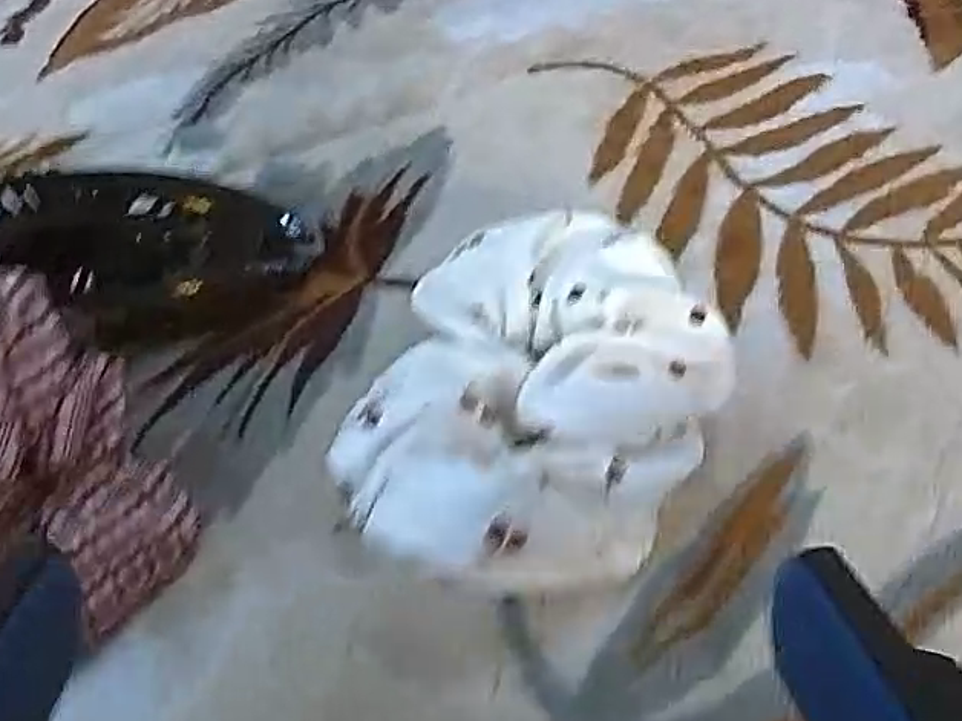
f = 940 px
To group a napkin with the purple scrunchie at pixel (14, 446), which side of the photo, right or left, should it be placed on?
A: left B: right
A
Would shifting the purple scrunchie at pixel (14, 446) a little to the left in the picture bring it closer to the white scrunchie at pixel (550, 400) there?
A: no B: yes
A
